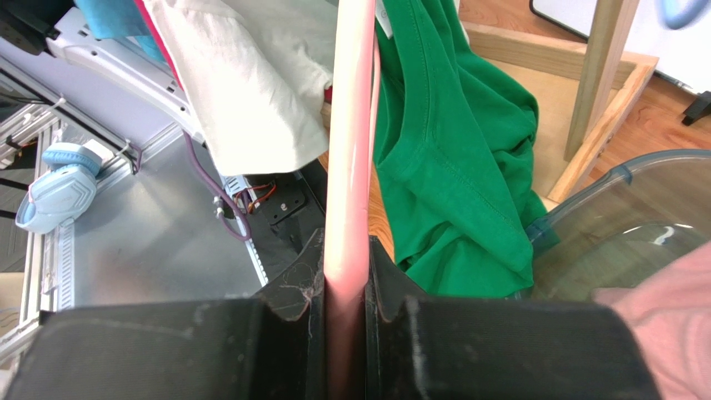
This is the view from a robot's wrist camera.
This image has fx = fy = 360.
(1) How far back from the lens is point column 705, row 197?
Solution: about 333 mm
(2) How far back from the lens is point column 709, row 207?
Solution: about 336 mm
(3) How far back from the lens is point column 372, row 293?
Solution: about 86 mm
